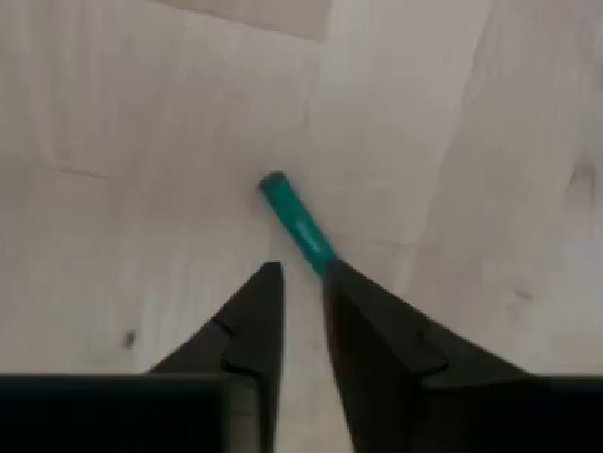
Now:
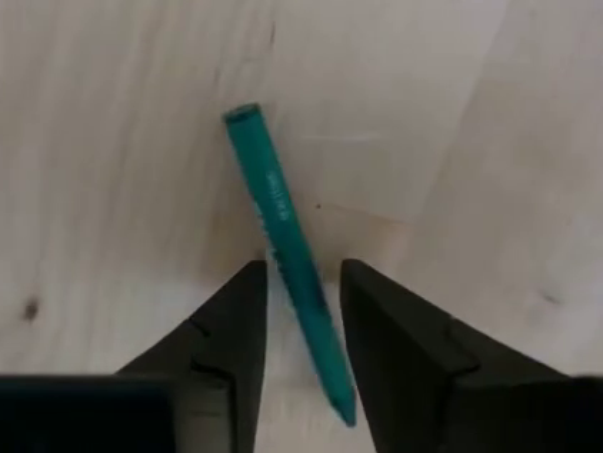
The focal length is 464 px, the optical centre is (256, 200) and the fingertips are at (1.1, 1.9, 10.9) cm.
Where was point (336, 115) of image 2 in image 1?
[350, 171]
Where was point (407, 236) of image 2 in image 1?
[413, 255]
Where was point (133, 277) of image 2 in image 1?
[206, 308]
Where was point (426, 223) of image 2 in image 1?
[425, 245]
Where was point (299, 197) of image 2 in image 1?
[329, 234]
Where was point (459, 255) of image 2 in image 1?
[452, 266]
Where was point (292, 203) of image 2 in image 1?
[325, 240]
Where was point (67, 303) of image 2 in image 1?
[159, 333]
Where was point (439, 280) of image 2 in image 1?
[439, 287]
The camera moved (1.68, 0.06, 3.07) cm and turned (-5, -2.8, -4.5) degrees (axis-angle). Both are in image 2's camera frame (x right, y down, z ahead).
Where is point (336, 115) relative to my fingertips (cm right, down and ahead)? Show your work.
Same point in image 1: (350, 171)
Lens distortion: small
Without the rotation = (350, 171) rotated by (5, 2.8, 4.5) degrees = (378, 138)
Parallax in x = 378 − 336 = 42 px
Pixels from centre = 378 − 256 = 122 px
Depth = (focal length × move right − pixels from centre × move ahead) ÷ parallax = (464 × 1.68 − 122 × 3.07) ÷ 42 = (779.52 − 374.54) ÷ 42 = 404.98 ÷ 42 = 9.6 cm
Right of the camera = (x − centre x) × depth ÷ focal length = (336 − 256) × 9.6 ÷ 464 = 1.7 cm
Down from the camera = (y − centre y) × depth ÷ focal length = (115 − 200) × 9.6 ÷ 464 = -1.8 cm
Offset = (right, down, depth) − fingertips = (1.7, -1.8, 9.6) − (1.1, 1.9, 10.9) = (0.6, -3.7, -1.3) cm
Would closing now pinch that exact spot? no
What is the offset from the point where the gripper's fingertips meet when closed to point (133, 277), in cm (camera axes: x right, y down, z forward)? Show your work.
Same point in image 1: (206, 308)
Lens distortion: small
Without the rotation = (206, 308) rotated by (5, 2.8, 4.5) degrees = (223, 262)
Parallax in x = 223 − 133 = 90 px
Pixels from centre = 223 − 256 = -33 px
Depth = (focal length × move right − pixels from centre × move ahead) ÷ parallax = (464 × 1.68 − (-33) × 3.07) ÷ 90 = (779.52 − (-101.31)) ÷ 90 = 880.83 ÷ 90 = 9.8 cm
Right of the camera = (x − centre x) × depth ÷ focal length = (133 − 256) × 9.8 ÷ 464 = -2.6 cm
Down from the camera = (y − centre y) × depth ÷ focal length = (277 − 200) × 9.8 ÷ 464 = 1.6 cm
Offset = (right, down, depth) − fingertips = (-2.6, 1.6, 9.8) − (1.1, 1.9, 10.9) = (-3.7, -0.3, -1.1) cm
Would closing now pinch that exact spot? maybe
